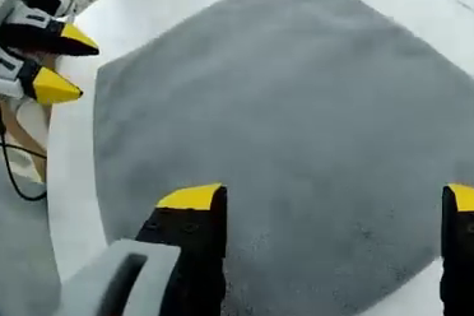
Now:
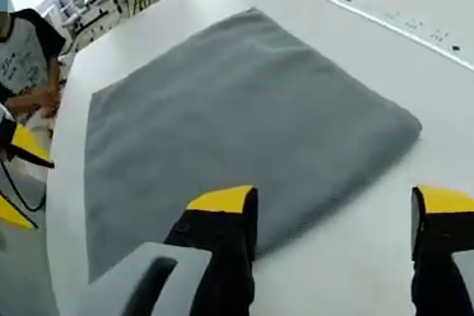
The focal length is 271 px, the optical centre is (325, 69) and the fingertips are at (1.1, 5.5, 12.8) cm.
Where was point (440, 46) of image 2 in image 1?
out of view
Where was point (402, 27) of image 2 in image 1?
out of view
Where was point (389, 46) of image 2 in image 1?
[472, 30]
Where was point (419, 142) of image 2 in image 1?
out of view
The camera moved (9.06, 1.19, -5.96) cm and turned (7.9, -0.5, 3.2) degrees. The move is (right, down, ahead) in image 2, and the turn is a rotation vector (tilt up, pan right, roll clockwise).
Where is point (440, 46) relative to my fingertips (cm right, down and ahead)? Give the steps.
Same point in image 1: out of view, so can't triangulate
Depth ≈ 31.1 cm
Right of the camera ≈ 14.0 cm
Down from the camera ≈ -2.9 cm
From the fingertips = (right, down, depth) − fingertips = (14.0, -2.9, 31.1) − (1.1, 5.5, 12.8) = (12.9, -8.4, 18.3) cm
Between the fingers? no
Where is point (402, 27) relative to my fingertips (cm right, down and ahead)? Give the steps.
Same point in image 1: out of view, so can't triangulate
Depth ≈ 35.5 cm
Right of the camera ≈ 10.4 cm
Down from the camera ≈ -5.8 cm
From the fingertips = (right, down, depth) − fingertips = (10.4, -5.8, 35.5) − (1.1, 5.5, 12.8) = (9.3, -11.3, 22.7) cm
Between the fingers? no
